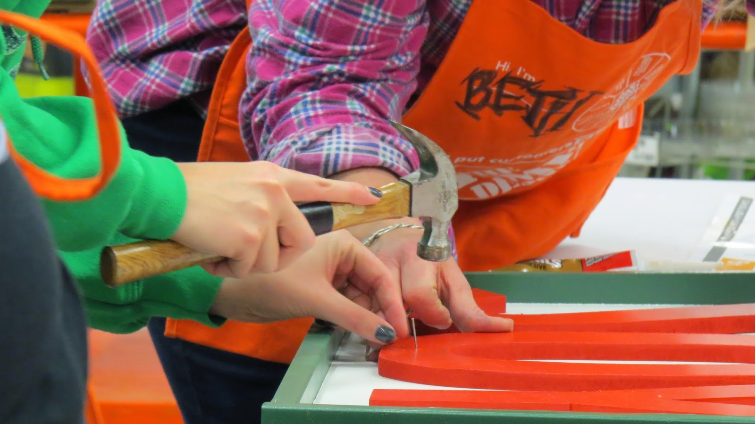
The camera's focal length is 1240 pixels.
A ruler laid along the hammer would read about 31 centimeters.
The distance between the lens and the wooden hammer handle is 92 centimeters.
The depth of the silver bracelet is 115 centimeters.
